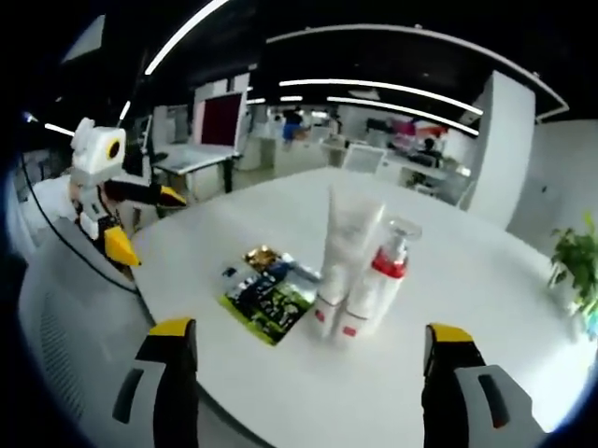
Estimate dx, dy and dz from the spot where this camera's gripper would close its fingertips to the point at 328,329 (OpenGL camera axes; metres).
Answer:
(0.009, -0.060, -0.091)

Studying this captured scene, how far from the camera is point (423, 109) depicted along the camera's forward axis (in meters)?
3.222

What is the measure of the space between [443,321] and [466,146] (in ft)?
17.044

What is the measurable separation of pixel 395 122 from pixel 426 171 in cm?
219.1

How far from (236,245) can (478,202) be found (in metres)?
2.934

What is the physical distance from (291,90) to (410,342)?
15.932 ft

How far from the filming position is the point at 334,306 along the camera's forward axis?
7.83 inches

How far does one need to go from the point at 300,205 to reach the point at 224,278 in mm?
362

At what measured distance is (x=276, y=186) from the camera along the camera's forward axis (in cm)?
76.8

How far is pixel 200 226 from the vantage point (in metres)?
0.453

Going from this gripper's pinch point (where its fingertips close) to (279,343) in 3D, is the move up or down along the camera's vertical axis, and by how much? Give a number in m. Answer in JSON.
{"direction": "down", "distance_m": 0.088}

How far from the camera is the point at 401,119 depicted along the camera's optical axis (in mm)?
3505

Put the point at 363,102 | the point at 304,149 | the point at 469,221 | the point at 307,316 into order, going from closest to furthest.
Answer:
the point at 307,316 → the point at 469,221 → the point at 304,149 → the point at 363,102

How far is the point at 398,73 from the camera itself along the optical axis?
2739 millimetres

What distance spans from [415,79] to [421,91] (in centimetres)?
30.5

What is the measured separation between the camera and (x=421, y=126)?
11.304 ft

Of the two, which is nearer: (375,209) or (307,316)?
(375,209)

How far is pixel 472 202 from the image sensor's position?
2.034 meters

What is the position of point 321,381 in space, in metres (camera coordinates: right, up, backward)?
(0.012, -0.174, -0.186)

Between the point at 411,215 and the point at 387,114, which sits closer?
the point at 411,215

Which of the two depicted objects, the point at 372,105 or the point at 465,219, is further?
the point at 372,105

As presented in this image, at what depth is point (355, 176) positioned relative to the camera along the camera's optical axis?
3.548ft

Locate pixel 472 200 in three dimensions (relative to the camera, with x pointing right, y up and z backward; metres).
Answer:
(2.192, 0.454, -2.024)

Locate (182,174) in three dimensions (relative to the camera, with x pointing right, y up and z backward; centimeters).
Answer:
(-38.8, 17.9, -48.8)

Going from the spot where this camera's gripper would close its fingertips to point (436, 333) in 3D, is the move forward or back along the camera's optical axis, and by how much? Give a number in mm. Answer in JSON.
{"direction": "back", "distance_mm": 51}

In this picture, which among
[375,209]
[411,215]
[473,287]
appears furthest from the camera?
[411,215]

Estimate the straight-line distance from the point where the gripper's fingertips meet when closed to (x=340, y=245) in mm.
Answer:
96
